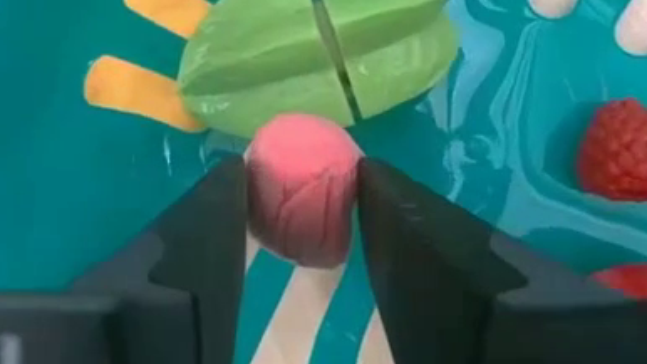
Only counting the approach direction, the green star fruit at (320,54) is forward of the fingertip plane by 41 millimetres.
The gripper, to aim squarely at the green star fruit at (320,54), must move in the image up.
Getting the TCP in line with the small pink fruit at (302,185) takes 0 millimetres right and 6 millimetres up.
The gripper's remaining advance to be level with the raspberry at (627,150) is 38 millimetres.
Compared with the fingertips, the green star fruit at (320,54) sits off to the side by 9 millimetres right.
